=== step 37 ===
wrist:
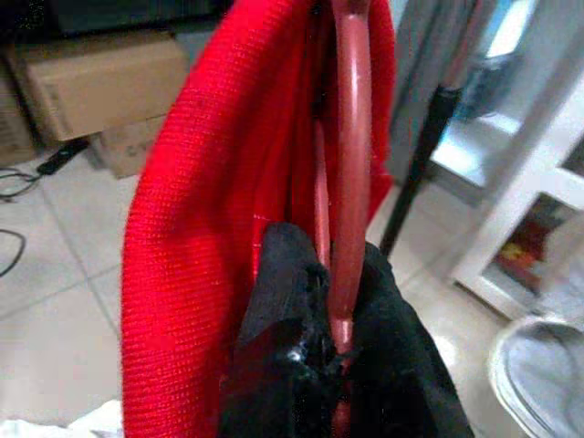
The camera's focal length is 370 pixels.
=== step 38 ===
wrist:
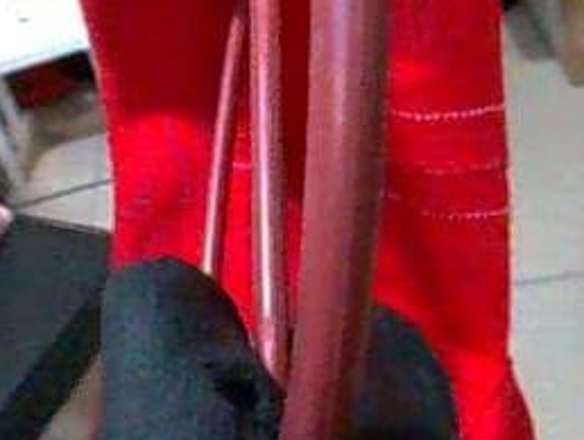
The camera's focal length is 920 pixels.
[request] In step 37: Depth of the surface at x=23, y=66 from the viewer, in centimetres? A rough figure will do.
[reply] It's 104 centimetres away.
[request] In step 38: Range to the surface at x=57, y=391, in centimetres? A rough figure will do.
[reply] Its depth is about 76 centimetres.
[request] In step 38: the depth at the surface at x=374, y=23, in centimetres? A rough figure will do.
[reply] Looks like 6 centimetres.
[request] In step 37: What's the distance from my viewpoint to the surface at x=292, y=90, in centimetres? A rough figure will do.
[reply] The camera is 10 centimetres from the surface at x=292, y=90.
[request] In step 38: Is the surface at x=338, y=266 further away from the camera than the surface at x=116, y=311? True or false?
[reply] false
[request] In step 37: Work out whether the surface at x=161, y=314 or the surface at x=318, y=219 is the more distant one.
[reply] The surface at x=318, y=219 lies farther out.
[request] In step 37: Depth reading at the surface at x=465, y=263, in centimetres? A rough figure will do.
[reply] 97 centimetres from the camera.
